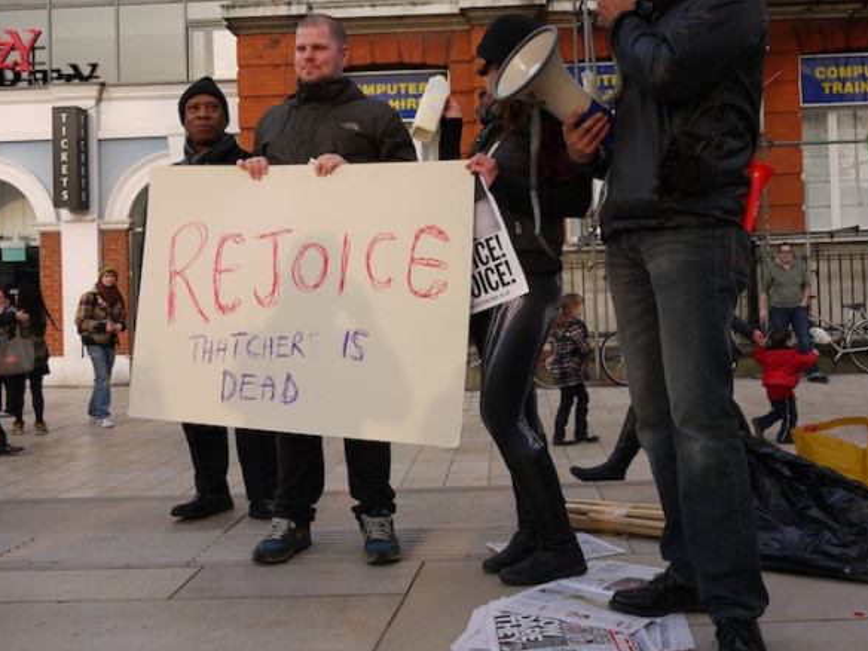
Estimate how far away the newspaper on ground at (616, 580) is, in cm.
336.3
